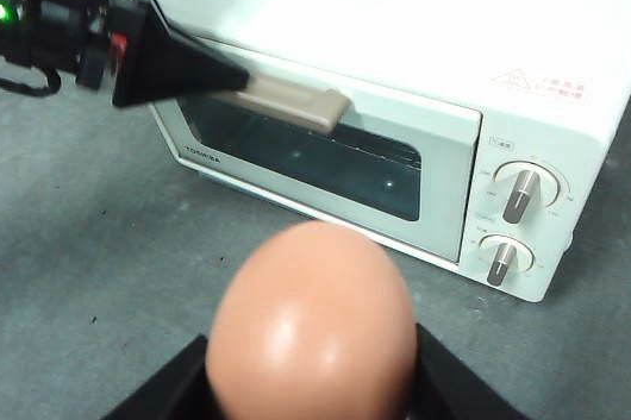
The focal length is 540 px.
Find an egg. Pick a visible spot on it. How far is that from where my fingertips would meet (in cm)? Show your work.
Where the fingertips would meet: pixel (311, 347), depth ≈ 12.3 cm
Egg: pixel (312, 348), depth ≈ 9.0 cm
Ahead = object depth − fingertip depth = 9.0 − 12.3 = -3.3 cm
Right of the fingertips ≈ 0.0 cm
Down from the fingertips ≈ -0.8 cm
Total distance = √(ahead² + right² + down²) = √((-3.3)² + 0.0² + (-0.8)²) = 3.4 cm
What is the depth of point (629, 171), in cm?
50.1
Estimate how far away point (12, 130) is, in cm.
64.9
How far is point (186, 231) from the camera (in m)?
0.523
